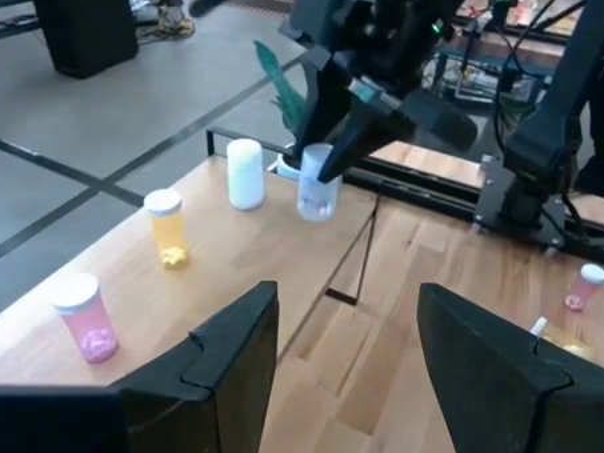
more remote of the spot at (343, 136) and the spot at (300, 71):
The spot at (300, 71).
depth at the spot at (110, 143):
246cm.
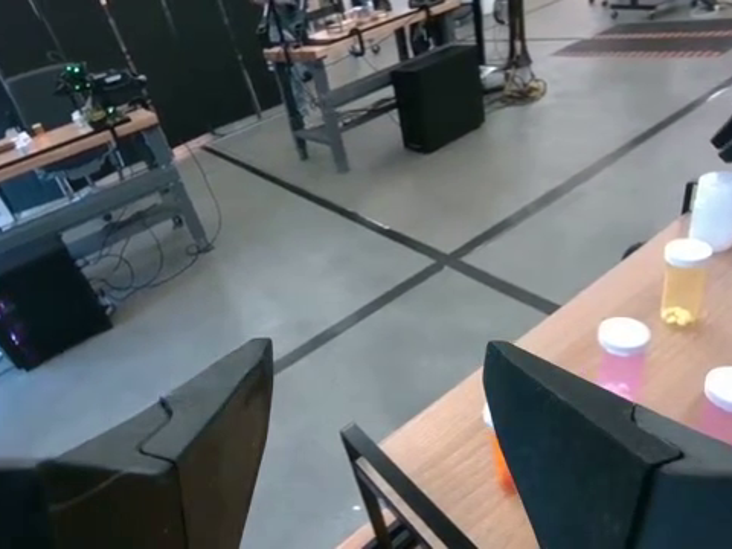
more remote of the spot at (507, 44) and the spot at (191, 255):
The spot at (507, 44).
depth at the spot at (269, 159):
421cm.
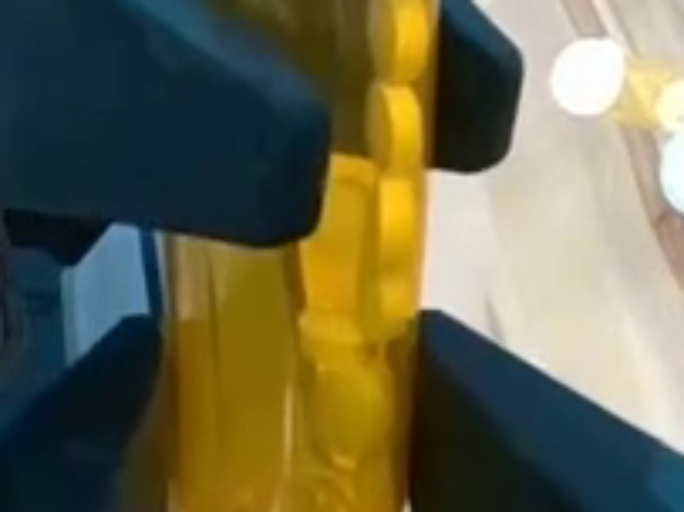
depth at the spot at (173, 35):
8cm.
